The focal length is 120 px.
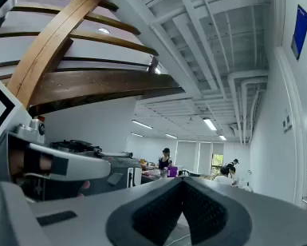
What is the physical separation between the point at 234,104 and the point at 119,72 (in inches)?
74.40

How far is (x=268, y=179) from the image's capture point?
1.01m

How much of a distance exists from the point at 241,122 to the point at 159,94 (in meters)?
2.27

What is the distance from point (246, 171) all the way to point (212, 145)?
1682mm

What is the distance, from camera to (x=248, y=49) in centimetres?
105.3

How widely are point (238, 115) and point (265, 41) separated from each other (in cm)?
168.9

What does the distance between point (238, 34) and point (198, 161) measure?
443.4 cm

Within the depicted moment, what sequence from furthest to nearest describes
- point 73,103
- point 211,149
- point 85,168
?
point 211,149 → point 73,103 → point 85,168

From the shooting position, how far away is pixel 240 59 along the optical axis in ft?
4.13

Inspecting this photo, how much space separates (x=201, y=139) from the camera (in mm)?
4523

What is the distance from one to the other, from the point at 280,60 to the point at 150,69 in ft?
10.17

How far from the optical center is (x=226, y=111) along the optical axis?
280.5 centimetres

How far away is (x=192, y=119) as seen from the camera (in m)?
3.47

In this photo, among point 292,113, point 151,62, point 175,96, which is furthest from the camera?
point 151,62

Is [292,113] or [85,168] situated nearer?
[85,168]

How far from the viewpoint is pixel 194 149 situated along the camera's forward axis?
15.142 ft

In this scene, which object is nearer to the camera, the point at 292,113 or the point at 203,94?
the point at 292,113

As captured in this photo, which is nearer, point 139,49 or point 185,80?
point 139,49

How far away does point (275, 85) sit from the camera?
0.75 metres

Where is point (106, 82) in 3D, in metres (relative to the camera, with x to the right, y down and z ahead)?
(-0.412, -0.338, 1.017)

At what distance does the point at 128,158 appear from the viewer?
4.424ft

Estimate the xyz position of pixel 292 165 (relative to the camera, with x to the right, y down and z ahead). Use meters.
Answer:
(0.875, 0.302, 0.437)

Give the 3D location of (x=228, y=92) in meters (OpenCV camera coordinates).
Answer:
(1.411, -0.598, 1.962)
